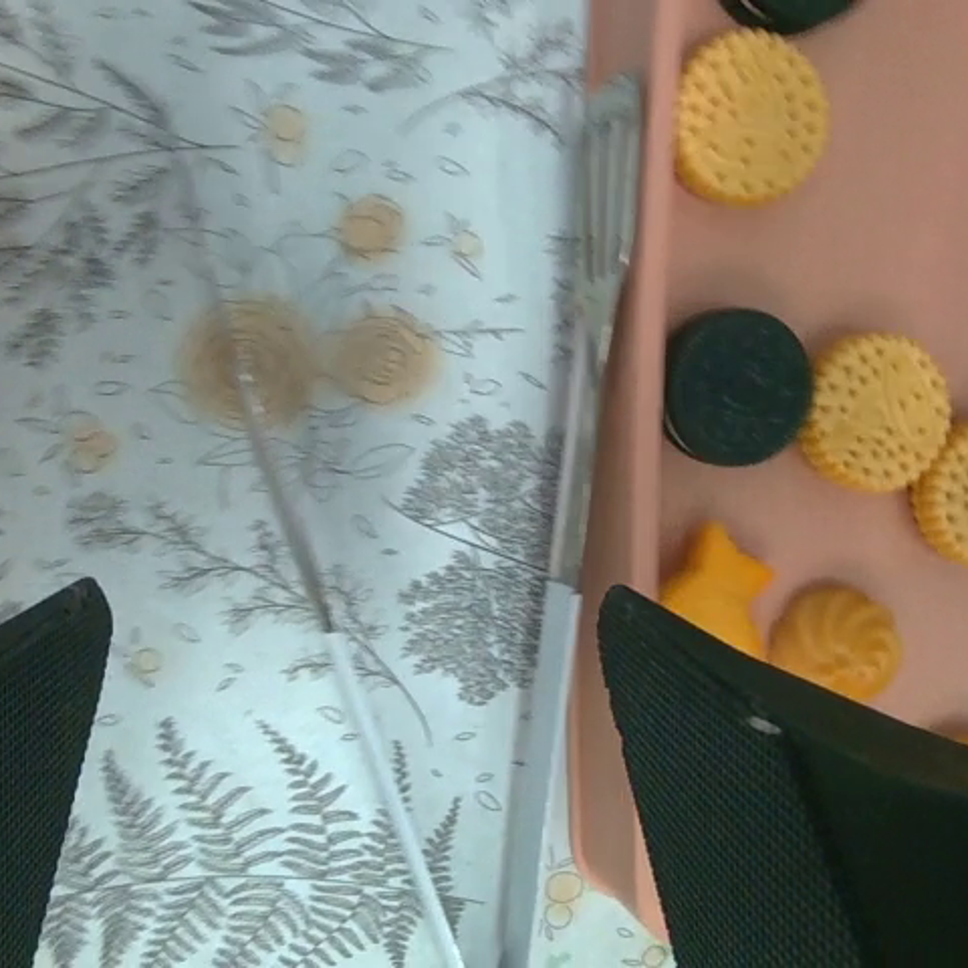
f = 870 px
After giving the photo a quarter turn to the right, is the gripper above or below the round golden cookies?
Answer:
above
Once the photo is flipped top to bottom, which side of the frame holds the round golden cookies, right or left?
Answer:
right
